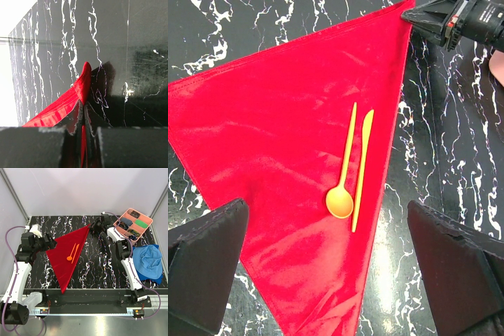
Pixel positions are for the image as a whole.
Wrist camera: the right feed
From the camera's point of view, how much farther is point (389, 325) than point (208, 186)?
a. 91 mm
b. 64 mm
b. 64 mm
Next, the distance between point (277, 40) and the napkin located at (276, 133).
a. 137 mm
b. 264 mm
a. 137 mm
Work out whether point (254, 208) or point (488, 215) is the more distant one.
a. point (488, 215)
b. point (254, 208)
a. point (488, 215)
I'd like the distance from the camera to the napkin located at (276, 133).
a. 729 mm
b. 366 mm
b. 366 mm
Let me know the depth of point (277, 40).
a. 388 mm
b. 197 mm
c. 100 mm
a. 388 mm
Can you tell if point (447, 136) is more than 900 mm away from the camera?
a. Yes
b. No
b. No
